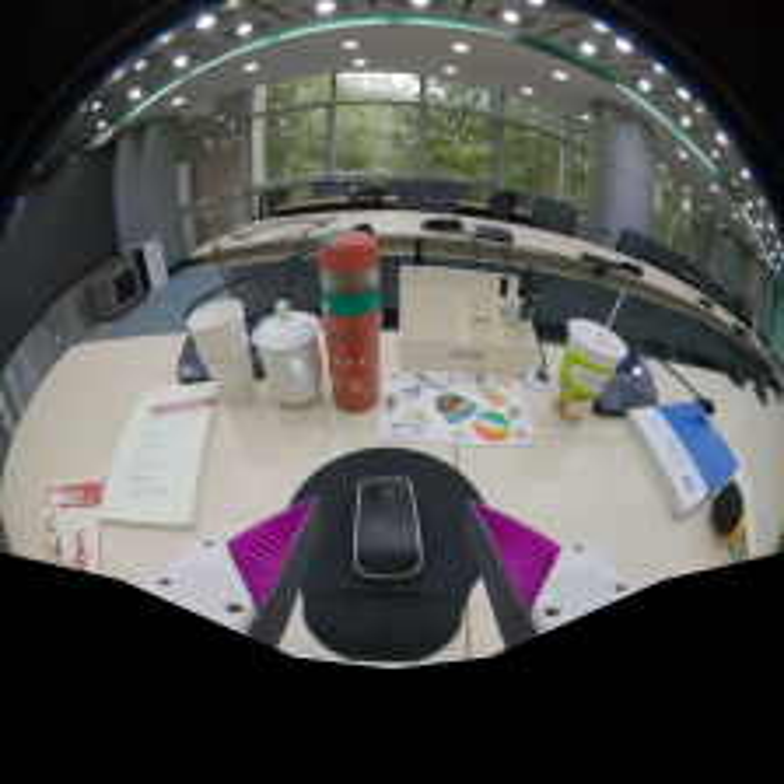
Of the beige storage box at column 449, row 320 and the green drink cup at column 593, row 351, the beige storage box is less tall.
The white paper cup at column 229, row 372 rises four inches from the tabletop.
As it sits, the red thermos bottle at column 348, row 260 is nine inches tall.
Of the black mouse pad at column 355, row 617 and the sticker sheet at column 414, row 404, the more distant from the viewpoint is the sticker sheet.
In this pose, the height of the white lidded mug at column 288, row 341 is five inches.
